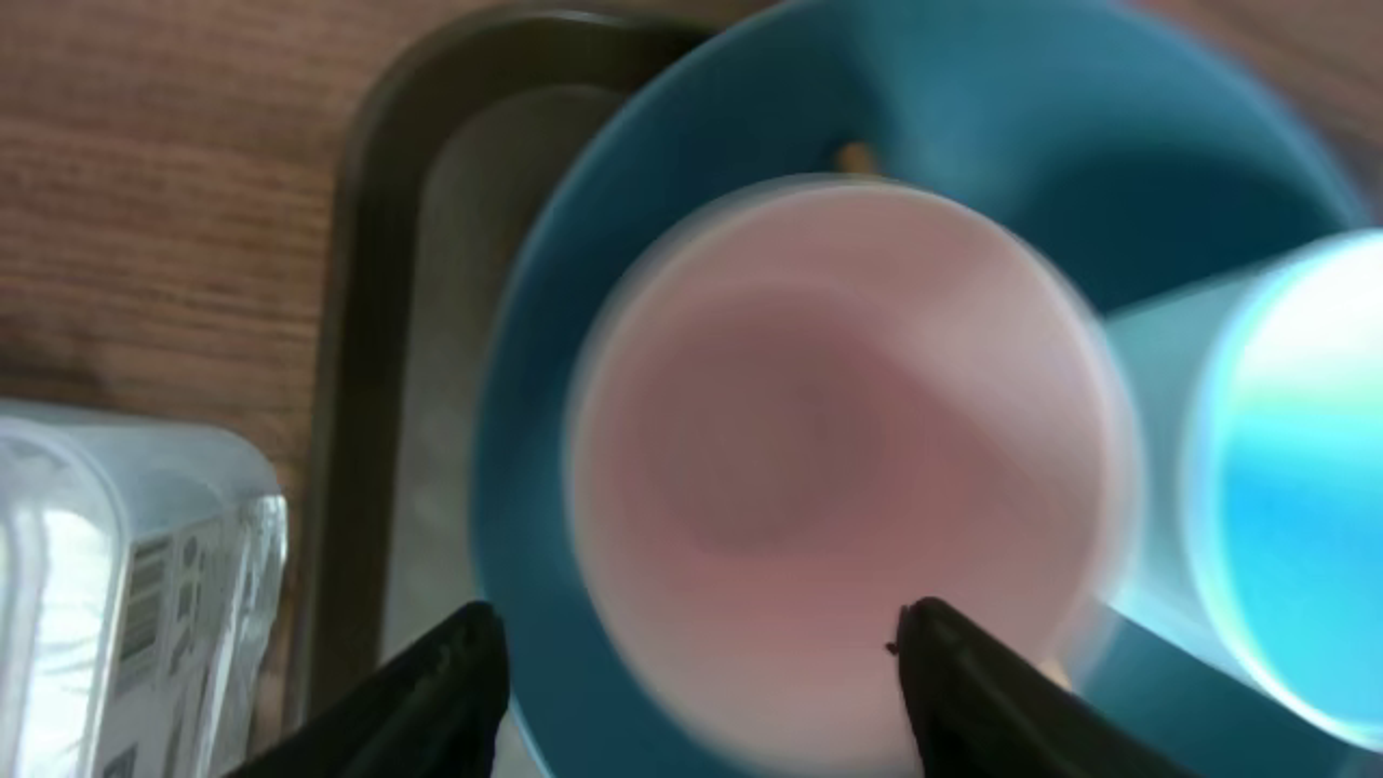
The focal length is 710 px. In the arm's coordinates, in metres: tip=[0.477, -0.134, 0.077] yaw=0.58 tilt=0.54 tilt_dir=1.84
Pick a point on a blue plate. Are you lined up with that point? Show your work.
Blue plate: pixel (1040, 106)
Where the gripper would land: (634, 544)
Error right in the picture ≈ 0.088 m
Error up in the picture ≈ 0.104 m
Picture right, in the arm's axes = (cos(yaw), sin(yaw)) = (cos(0.58), sin(0.58)) = (0.836, 0.548)
Picture up, in the arm's axes = (-sin(yaw), cos(yaw)) = (-0.548, 0.836)
Move = error right × picture right + error up × picture up = 0.088 × (0.836, 0.548) + 0.104 × (-0.548, 0.836) = (0.017, 0.135) m
Target = tip + move = (0.477, -0.134) + (0.017, 0.135) = (0.494, 0.001) m
Distance to move = √(0.017² + 0.135²) = 0.136 m
Lined up (within 0.02 m)? 0.136 ≥ 0.02, so no
